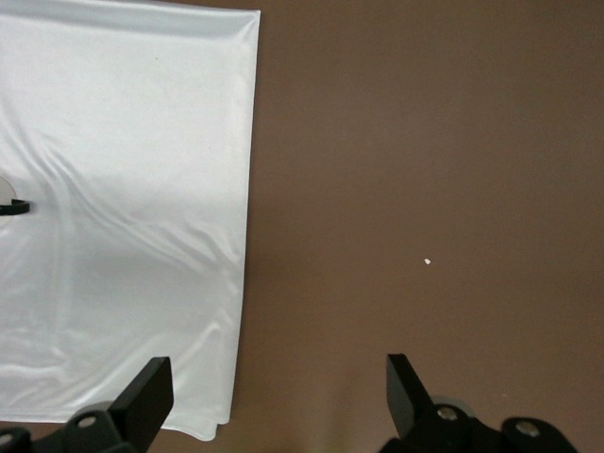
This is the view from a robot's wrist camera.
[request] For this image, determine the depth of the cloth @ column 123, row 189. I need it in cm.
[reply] 57.1cm
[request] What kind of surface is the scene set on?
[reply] A plain brown surface
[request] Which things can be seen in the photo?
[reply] White cloth, black gripper fingers, small white speck, partly visible round object with a black piece
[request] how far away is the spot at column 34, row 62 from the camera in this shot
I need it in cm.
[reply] 53.4cm
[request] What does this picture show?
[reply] A shiny white cloth lies on a plain brown surface, with two black gripper fingers reaching in from the bottom edge and part of a round, pale object with a black piece at the left edge.
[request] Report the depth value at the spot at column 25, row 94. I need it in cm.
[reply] 54.1cm
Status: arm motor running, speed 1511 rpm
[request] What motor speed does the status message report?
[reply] The status message reports a motor speed of 1511 rpm.
